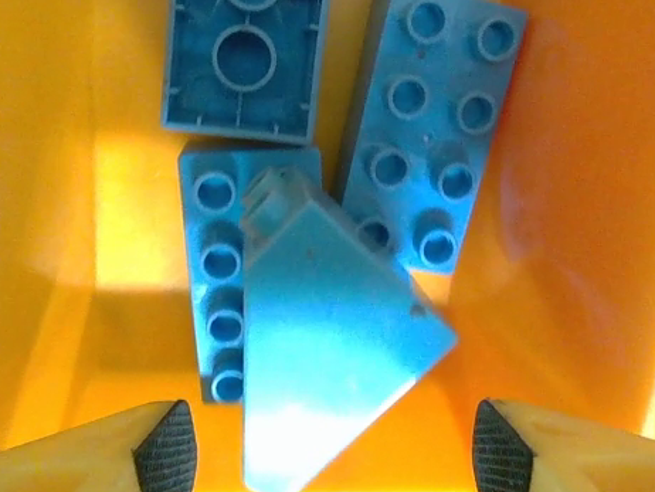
lens-to-surface at x=302, y=454 distance - 10.3 centimetres
lens-to-surface at x=603, y=182 distance - 9.4 centimetres
depth reading for the surface at x=555, y=122 - 10.7 centimetres
depth of the surface at x=464, y=340 - 14.5 centimetres
more distant: the surface at x=14, y=23 or the surface at x=427, y=145 - the surface at x=427, y=145
depth of the surface at x=445, y=206 - 13.0 centimetres
distance the surface at x=14, y=23 to the surface at x=464, y=340 - 12.1 centimetres
